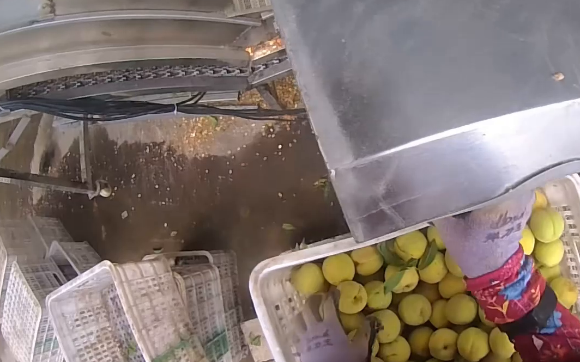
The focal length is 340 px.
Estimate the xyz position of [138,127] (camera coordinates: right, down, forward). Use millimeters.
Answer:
(-967, -360, 1948)

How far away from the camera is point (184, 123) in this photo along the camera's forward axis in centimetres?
179.7

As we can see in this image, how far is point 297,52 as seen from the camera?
153mm

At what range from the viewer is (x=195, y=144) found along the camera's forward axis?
1.749 metres

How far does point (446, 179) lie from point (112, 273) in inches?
33.11

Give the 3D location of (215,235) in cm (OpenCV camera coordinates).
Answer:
(-37.8, 25.7, 164.0)

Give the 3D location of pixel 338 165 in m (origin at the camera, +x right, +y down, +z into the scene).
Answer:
(0.021, -0.007, 0.143)

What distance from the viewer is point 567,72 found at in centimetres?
12.8

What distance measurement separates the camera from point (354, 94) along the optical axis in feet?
0.477

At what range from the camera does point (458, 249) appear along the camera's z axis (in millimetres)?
272

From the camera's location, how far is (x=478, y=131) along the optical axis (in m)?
0.135

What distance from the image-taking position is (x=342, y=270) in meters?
0.586

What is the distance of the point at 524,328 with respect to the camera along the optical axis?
0.791 feet

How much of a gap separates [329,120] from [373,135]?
2.0cm
